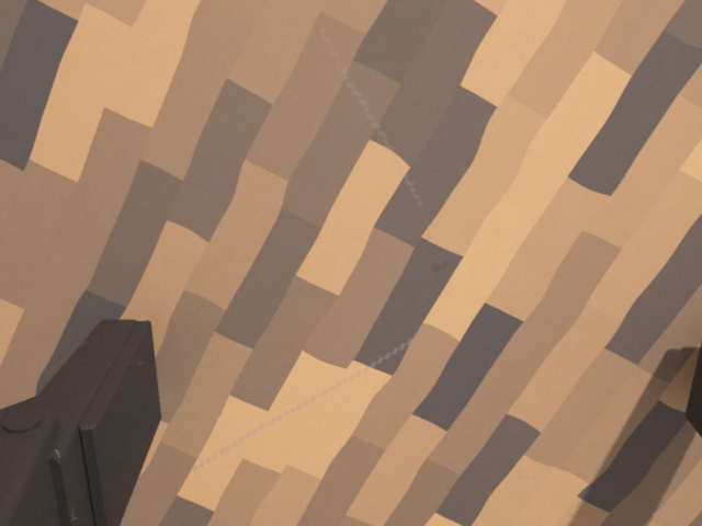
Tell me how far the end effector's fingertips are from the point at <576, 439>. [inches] 1.5
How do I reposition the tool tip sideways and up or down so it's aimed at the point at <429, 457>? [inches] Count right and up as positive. +0.1, -0.9
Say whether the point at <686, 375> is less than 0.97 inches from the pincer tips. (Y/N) N
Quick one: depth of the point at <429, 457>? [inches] 5.5
